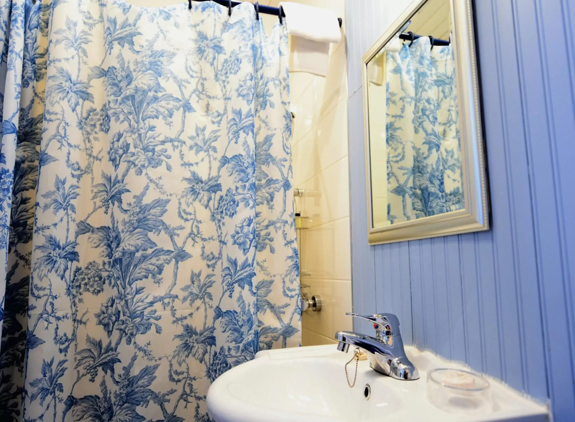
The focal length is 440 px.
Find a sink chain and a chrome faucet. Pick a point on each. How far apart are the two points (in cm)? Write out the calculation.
Sink chain: pixel (357, 363), depth ≈ 79.9 cm
Chrome faucet: pixel (381, 346), depth ≈ 73.5 cm
Difference in the image plane ≈ 5.8 cm
Depth difference = 79.9 - 73.5 = 6.4 cm
Straight-line distance = √(difference in the image plane² + depth difference²) = √(5.8² + 6.4²) = 8.6 cm
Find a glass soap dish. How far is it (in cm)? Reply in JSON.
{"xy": [459, 391], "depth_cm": 57.9}
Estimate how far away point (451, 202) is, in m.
0.72
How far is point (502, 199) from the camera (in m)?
0.63
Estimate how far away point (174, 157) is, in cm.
107.5
